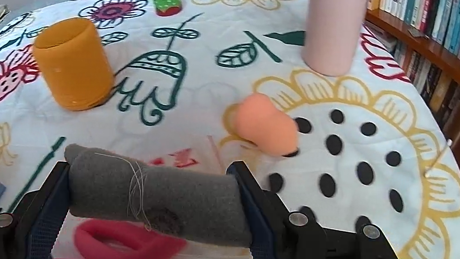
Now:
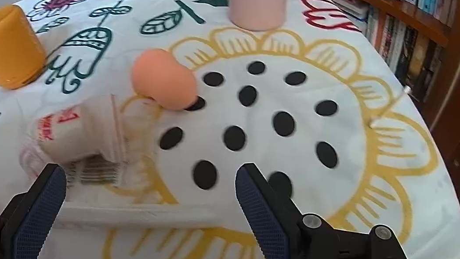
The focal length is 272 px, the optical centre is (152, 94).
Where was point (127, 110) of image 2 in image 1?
[223, 152]
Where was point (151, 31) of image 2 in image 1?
[228, 64]
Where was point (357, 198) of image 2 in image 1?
[416, 236]
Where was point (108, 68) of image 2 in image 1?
[191, 101]
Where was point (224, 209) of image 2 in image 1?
hidden
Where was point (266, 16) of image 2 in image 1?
[341, 64]
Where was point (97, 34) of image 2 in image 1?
[168, 58]
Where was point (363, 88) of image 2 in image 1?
[418, 140]
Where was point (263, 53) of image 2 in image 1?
[339, 101]
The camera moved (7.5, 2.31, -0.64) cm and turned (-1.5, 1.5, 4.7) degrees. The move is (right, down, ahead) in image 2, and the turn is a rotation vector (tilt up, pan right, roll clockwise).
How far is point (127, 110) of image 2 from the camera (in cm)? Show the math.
Match in image 1: (223, 152)
Lens distortion: small
Without the rotation = (223, 152) rotated by (1.5, -1.5, -4.7) degrees = (219, 139)
Parallax in x = 219 − 127 = 92 px
Pixels from centre = 219 − 152 = 67 px
Depth = (focal length × move right − pixels from centre × move ahead) ÷ parallax = (272 × 7.5 − 67 × (-0.64)) ÷ 92 = (2040 − (-42.88)) ÷ 92 = 2082.88 ÷ 92 = 22.6 cm
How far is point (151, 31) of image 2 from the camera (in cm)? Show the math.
Match in image 1: (228, 64)
Lens distortion: small
Without the rotation = (228, 64) rotated by (1.5, -1.5, -4.7) degrees = (218, 51)
Parallax in x = 218 − 151 = 67 px
Pixels from centre = 218 − 152 = 66 px
Depth = (focal length × move right − pixels from centre × move ahead) ÷ parallax = (272 × 7.5 − 66 × (-0.64)) ÷ 67 = (2040 − (-42.24)) ÷ 67 = 2082.24 ÷ 67 = 31.1 cm
